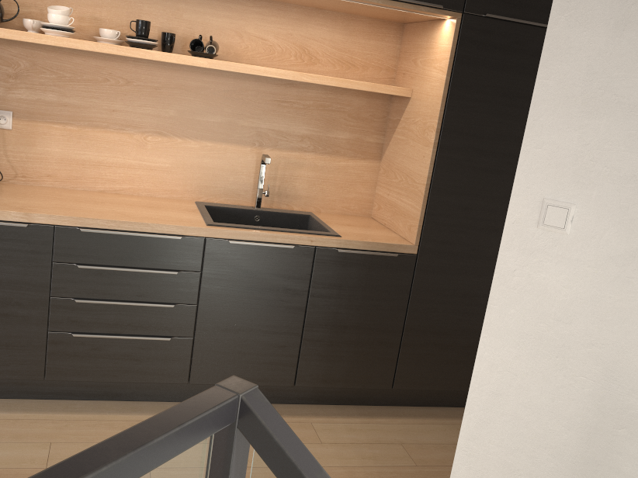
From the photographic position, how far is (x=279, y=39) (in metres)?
3.41

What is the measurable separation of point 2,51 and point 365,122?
1795 millimetres

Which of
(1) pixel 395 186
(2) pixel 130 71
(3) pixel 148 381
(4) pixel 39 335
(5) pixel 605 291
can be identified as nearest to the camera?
(5) pixel 605 291

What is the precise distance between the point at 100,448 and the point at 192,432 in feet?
0.52

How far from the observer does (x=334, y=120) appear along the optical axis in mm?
3593

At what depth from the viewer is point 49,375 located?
2.92 metres

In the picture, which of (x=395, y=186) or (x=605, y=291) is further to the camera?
(x=395, y=186)

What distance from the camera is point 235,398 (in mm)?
1117

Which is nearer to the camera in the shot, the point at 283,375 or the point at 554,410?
the point at 554,410

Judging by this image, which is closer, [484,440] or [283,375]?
[484,440]

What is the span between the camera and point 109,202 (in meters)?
3.16

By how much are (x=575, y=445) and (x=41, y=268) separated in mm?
2099

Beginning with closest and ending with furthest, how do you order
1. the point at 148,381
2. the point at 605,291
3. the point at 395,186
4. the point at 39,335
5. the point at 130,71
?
the point at 605,291
the point at 39,335
the point at 148,381
the point at 130,71
the point at 395,186

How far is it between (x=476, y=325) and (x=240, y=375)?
1194mm

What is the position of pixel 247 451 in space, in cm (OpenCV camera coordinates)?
(-12, 37, 119)

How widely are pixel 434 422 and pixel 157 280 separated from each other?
4.96 feet

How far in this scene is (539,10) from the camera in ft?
10.2

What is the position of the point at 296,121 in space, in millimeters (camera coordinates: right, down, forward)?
(-118, -605, 3539)

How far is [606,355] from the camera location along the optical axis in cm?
178

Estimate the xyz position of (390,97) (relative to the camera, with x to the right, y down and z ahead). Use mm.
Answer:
(377, -746, 3645)

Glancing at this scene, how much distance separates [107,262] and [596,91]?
200 centimetres

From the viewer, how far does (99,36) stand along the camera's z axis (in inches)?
125

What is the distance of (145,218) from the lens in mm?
2944
